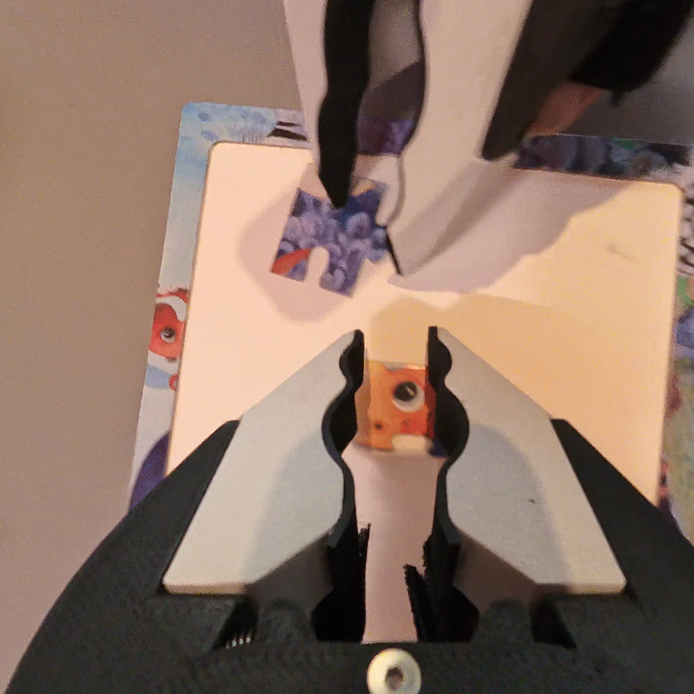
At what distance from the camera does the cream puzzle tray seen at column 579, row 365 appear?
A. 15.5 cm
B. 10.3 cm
A. 15.5 cm
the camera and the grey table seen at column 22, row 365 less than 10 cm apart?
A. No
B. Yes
A. No
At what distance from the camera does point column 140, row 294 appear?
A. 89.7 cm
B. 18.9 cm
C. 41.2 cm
B. 18.9 cm
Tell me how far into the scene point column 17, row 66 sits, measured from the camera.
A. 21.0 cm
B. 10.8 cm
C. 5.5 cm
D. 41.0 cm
A. 21.0 cm
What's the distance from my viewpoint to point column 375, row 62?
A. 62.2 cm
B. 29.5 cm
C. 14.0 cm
C. 14.0 cm
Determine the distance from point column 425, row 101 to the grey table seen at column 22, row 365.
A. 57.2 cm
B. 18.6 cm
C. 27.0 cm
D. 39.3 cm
B. 18.6 cm
